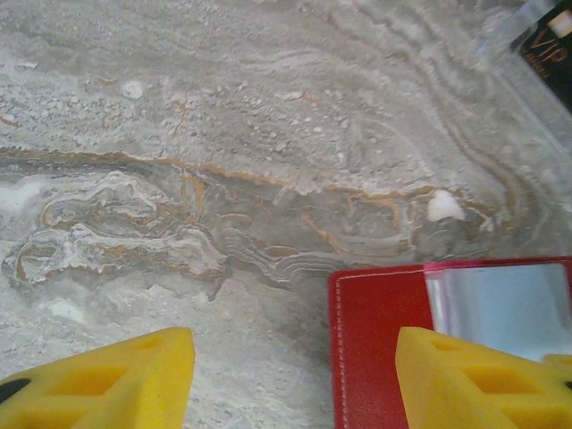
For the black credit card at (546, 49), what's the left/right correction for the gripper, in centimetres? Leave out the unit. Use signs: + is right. 14.1
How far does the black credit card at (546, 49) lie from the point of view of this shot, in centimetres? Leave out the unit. 19.5
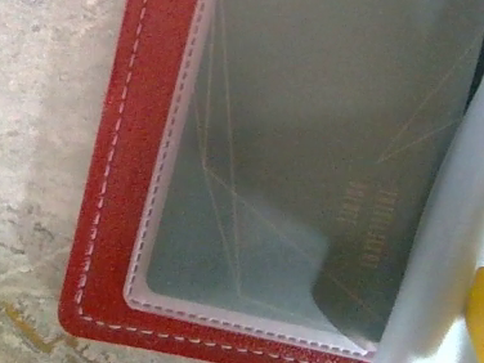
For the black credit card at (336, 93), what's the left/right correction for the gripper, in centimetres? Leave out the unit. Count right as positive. 2.1
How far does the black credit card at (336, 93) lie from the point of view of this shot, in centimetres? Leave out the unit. 9.2
